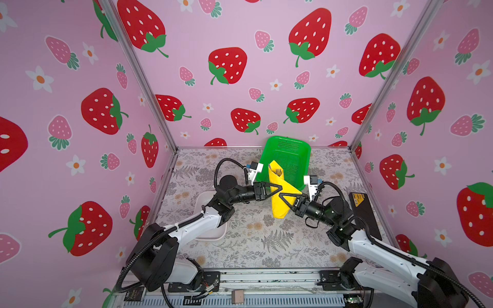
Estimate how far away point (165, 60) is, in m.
0.837
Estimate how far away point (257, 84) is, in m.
0.959
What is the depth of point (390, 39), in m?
0.814
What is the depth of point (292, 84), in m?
0.958
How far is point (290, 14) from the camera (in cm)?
74.8
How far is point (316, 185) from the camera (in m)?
0.657
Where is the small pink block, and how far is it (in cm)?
(237, 296), 70.1 cm
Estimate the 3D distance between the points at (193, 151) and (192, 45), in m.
0.607
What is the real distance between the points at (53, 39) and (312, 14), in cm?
85.6
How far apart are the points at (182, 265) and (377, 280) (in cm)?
58.4
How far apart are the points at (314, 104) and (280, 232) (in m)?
0.713
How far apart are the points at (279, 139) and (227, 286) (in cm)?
82.3
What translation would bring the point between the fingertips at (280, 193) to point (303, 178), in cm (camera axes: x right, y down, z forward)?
7.8, -5.9, -2.9
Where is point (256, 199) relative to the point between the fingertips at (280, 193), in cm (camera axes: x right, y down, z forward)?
-8.9, 1.1, -5.1
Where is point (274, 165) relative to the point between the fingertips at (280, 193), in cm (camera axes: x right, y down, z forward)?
-1.7, -10.5, 2.6
